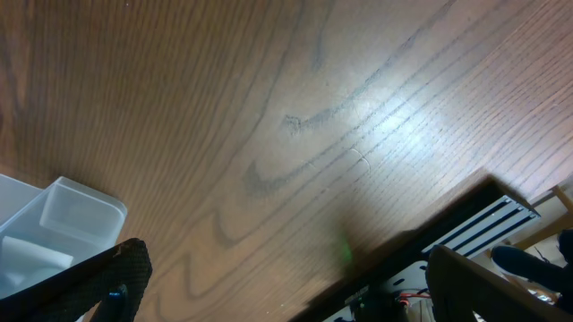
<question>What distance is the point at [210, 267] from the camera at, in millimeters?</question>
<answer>~362 mm</answer>
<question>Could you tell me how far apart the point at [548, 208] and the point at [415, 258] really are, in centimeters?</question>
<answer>~13.9 cm</answer>
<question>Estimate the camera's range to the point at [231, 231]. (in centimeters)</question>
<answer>~31.9 cm</answer>
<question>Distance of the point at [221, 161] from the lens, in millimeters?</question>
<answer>~260 mm</answer>
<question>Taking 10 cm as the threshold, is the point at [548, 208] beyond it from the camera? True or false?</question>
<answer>True</answer>
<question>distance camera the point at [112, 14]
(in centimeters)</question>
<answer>~18.6 cm</answer>
